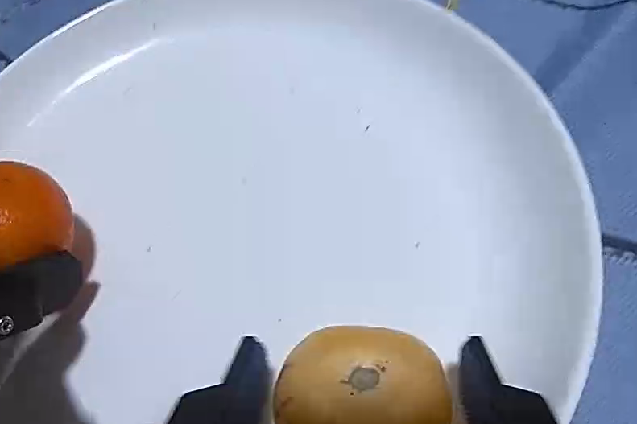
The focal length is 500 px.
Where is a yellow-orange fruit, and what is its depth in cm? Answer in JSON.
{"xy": [364, 398], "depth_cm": 10.3}
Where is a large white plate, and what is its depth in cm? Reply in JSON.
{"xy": [266, 127], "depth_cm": 19.3}
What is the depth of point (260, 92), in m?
0.202
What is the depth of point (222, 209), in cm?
17.2
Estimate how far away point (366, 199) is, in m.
0.175
